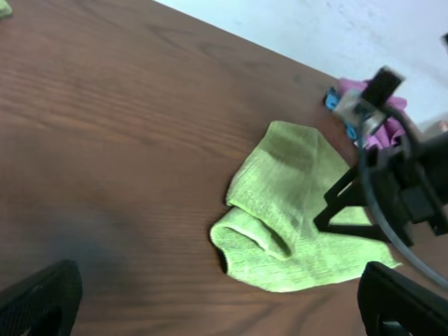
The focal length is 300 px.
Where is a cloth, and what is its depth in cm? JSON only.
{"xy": [284, 258], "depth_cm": 33.4}
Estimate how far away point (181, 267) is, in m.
0.269
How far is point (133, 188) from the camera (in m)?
0.291
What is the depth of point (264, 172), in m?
0.402
